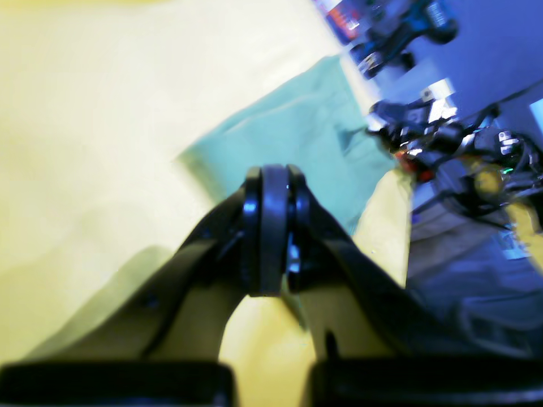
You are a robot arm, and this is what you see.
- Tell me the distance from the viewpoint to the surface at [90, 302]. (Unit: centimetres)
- It's roughly 13.2 cm from the lens.
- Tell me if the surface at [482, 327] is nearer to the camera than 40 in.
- No.
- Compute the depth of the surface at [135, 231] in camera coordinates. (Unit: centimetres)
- Somewhere near 16.0 cm.
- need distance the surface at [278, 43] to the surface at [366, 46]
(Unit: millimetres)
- My estimate is 452 mm.
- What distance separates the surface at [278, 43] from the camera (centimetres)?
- About 40.7 cm.
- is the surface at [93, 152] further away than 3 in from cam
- Yes.
